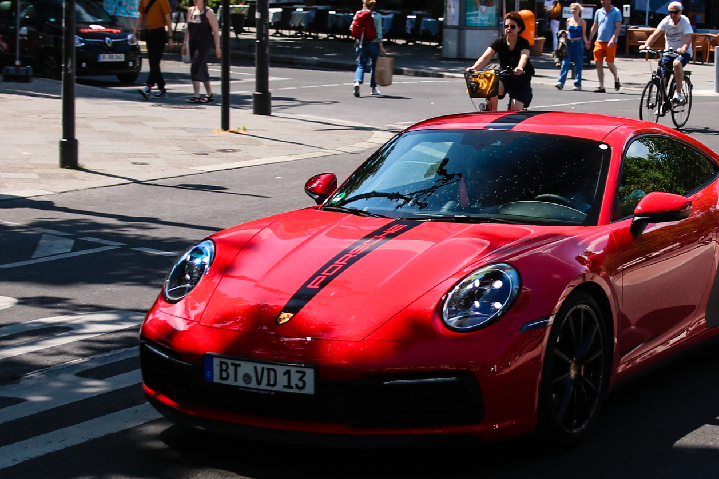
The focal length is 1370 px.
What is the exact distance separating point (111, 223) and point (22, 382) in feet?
17.8

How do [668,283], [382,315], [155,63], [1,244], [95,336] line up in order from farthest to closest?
1. [155,63]
2. [1,244]
3. [95,336]
4. [668,283]
5. [382,315]

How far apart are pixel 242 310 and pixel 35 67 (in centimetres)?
2191

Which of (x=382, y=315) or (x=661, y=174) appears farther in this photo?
(x=661, y=174)

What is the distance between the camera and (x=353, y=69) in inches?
1300

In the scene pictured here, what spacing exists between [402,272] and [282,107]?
17.9 metres

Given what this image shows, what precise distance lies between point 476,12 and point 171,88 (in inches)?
455

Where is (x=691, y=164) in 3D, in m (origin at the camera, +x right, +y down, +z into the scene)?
(1.84, -0.42, 7.50)

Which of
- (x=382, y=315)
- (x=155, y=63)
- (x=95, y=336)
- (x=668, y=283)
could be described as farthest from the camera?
(x=155, y=63)

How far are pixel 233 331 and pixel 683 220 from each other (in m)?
2.62

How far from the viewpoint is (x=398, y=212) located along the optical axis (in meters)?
6.57

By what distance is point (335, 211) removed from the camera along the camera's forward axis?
22.3 feet

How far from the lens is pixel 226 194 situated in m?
14.2

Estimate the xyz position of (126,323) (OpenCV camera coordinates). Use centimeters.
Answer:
(-142, 51, 843)

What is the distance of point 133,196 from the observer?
14.0 m

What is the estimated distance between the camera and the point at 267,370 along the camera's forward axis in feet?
17.8

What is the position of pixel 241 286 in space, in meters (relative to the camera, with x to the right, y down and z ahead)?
(-0.50, 0.20, 5.81)

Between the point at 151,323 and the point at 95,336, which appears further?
the point at 95,336

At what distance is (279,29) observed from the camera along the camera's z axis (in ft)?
156

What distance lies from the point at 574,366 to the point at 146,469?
1.87 meters

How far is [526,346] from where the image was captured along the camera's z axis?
18.3ft

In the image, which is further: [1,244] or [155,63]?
[155,63]

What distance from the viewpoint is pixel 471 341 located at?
215 inches
